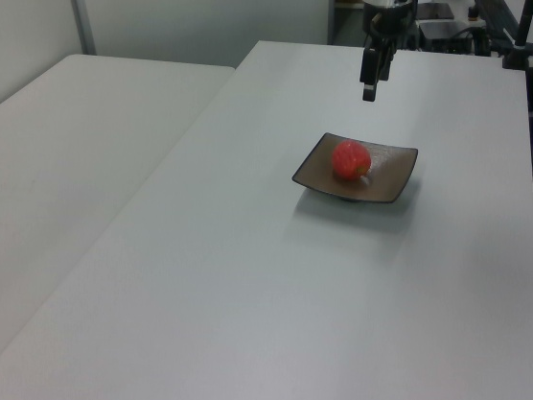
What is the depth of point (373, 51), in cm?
99.3
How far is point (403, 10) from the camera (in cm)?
98.6
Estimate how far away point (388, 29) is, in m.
0.991
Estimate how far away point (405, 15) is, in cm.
99.0
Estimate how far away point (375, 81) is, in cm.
101.5
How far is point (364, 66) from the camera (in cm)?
100.8
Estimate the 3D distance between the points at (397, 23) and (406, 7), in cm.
3.6
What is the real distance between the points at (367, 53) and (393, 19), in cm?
6.8
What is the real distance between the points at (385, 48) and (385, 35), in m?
0.034
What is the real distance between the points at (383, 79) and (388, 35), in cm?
14.0
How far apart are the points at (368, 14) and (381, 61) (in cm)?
8.8
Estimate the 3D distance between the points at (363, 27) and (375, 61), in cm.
7.1
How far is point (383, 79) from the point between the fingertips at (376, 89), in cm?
4.3
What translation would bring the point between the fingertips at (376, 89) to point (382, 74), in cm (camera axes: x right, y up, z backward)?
1.9, 3.4, -2.3
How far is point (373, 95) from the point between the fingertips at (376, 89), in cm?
5.2
